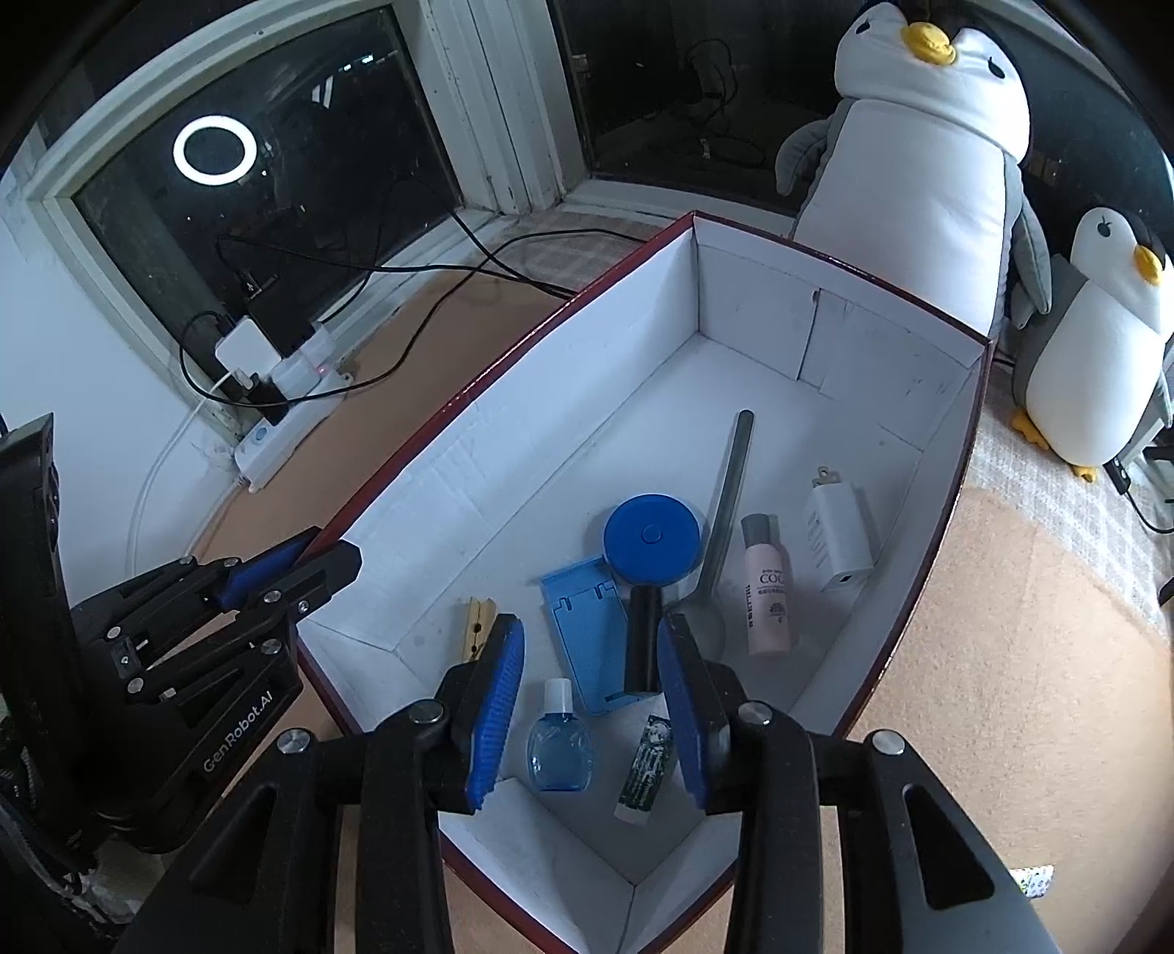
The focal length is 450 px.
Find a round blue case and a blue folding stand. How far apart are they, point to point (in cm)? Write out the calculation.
Round blue case: at (650, 540), depth: about 22.8 cm
Blue folding stand: at (584, 632), depth: about 22.0 cm
Gap in the image plane: about 5.6 cm
Depth gap = 22.8 - 22.0 = 0.8 cm
Total distance = sqrt(gap in the image plane^2 + depth gap^2) = sqrt(5.6^2 + 0.8^2) = 5.7 cm
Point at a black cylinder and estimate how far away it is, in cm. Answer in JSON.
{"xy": [644, 635], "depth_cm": 20.7}
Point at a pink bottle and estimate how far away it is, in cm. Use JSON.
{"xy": [767, 588], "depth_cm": 20.0}
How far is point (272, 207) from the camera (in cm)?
27.5
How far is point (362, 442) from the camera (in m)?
0.322
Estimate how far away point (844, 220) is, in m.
0.212
